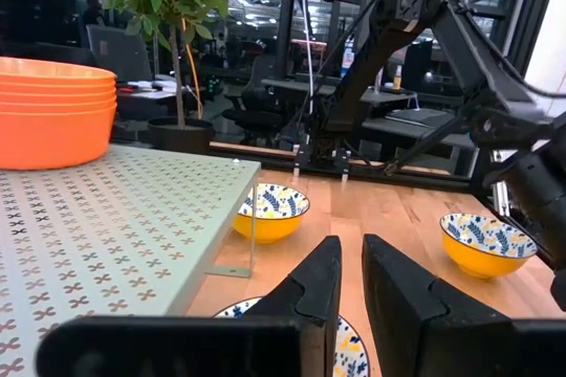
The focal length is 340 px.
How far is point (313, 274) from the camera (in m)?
0.075
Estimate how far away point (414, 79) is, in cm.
279.0
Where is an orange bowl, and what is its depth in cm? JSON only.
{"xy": [33, 141], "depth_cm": 25.2}
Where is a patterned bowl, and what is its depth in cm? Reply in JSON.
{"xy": [347, 359], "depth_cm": 23.7}
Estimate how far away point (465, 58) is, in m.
0.399
